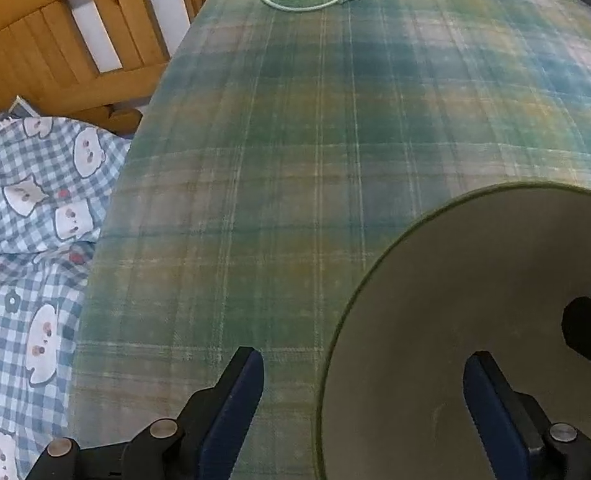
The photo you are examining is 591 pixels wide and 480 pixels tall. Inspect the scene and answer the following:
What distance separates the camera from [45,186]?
58.4 cm

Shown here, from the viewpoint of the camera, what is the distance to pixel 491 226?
100mm

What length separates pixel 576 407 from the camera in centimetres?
10.8

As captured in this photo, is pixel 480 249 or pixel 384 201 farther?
pixel 384 201

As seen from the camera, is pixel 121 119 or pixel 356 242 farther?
pixel 121 119

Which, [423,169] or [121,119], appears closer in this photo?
[423,169]

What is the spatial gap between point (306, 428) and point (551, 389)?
108mm

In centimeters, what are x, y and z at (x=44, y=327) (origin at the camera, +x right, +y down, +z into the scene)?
(-31.1, 10.0, 38.3)

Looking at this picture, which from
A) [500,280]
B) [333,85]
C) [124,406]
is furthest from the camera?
[333,85]

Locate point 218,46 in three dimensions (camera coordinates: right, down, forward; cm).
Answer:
(-7.6, -17.5, 31.3)

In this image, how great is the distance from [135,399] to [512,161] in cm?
26.8

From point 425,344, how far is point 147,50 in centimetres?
68.7

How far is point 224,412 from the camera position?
0.275 ft

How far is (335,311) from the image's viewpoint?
0.186 metres

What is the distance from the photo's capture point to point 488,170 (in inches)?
8.53

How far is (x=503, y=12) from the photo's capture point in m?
0.322

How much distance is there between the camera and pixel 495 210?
0.097 meters

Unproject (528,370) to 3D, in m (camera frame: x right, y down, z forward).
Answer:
(0.086, 0.049, 0.117)

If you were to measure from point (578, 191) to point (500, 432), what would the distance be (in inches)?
2.82

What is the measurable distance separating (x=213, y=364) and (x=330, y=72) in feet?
0.734

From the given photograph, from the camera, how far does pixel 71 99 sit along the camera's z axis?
2.201ft

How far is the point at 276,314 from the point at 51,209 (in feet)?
1.749

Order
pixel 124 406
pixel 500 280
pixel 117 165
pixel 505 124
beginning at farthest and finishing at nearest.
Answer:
pixel 117 165 → pixel 505 124 → pixel 124 406 → pixel 500 280
